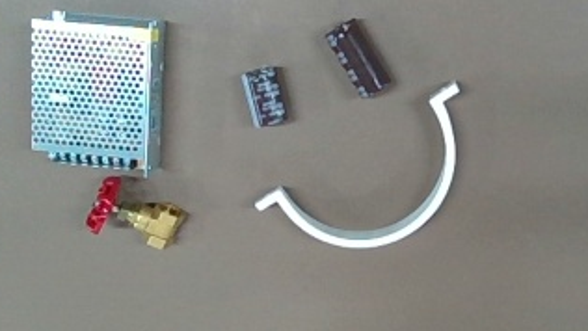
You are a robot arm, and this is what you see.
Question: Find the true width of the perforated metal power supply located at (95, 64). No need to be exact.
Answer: I'd estimate 11 centimetres.

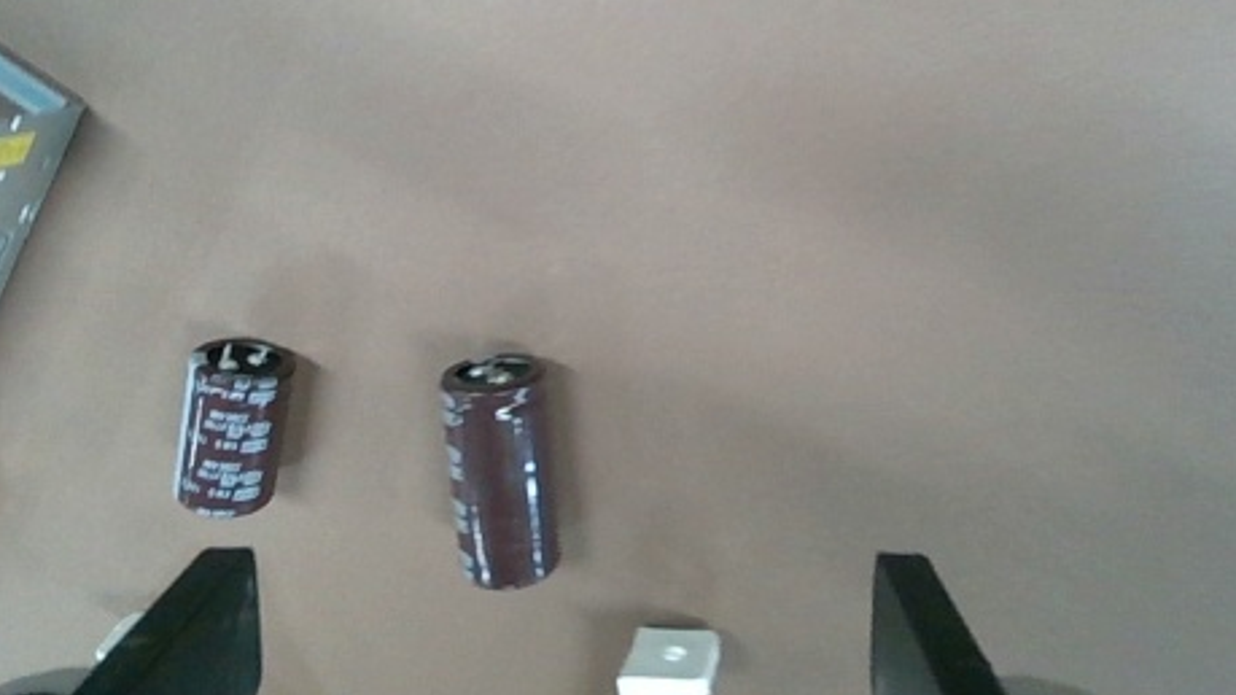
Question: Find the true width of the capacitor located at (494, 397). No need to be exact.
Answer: I'd estimate 3 centimetres.

